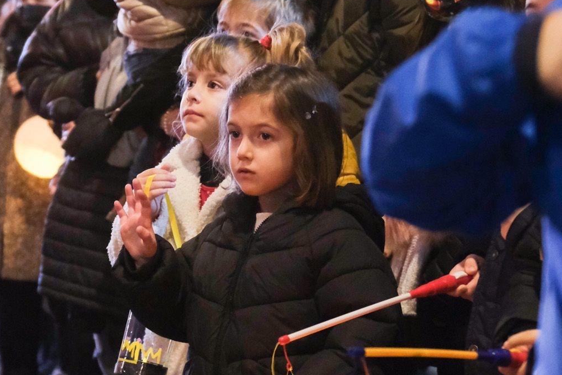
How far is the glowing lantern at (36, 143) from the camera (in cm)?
653.9
